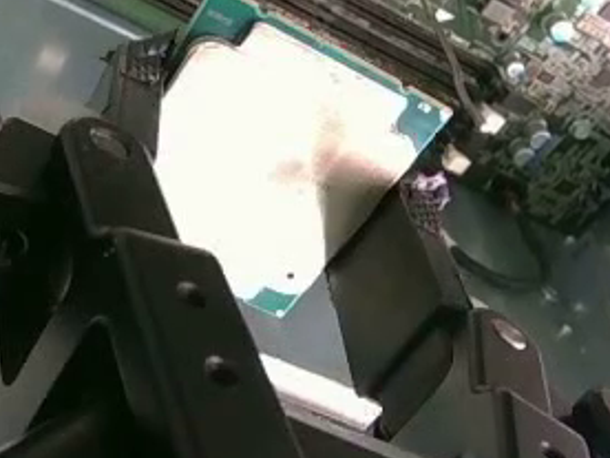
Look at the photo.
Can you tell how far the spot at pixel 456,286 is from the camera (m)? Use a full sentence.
The camera sees the spot at pixel 456,286 at a depth of 0.140m.
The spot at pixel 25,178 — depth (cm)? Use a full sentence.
From where the picture was taken, the spot at pixel 25,178 is about 11.0cm away.
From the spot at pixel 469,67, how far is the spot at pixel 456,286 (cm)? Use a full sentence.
The spot at pixel 456,286 lies at a distance from the spot at pixel 469,67 of about 19.5cm.
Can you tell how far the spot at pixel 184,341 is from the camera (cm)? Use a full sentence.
Relative to the camera, the spot at pixel 184,341 sits at a depth of 8.3cm.
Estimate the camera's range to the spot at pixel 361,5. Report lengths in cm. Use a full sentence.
From where the picture was taken, the spot at pixel 361,5 is about 30.3cm away.
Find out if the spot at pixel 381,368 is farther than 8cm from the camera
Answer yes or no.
yes
